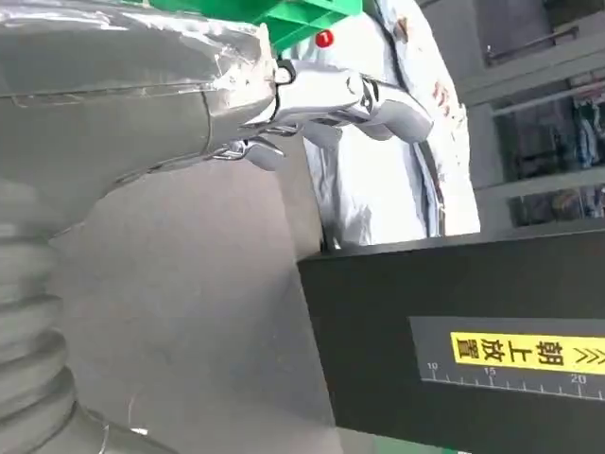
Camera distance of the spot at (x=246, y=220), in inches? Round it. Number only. 11
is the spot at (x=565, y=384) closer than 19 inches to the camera yes
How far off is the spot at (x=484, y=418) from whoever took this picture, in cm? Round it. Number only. 25
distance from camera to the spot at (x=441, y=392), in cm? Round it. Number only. 26
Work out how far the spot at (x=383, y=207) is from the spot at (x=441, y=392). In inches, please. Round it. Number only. 7
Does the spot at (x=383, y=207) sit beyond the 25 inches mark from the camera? no
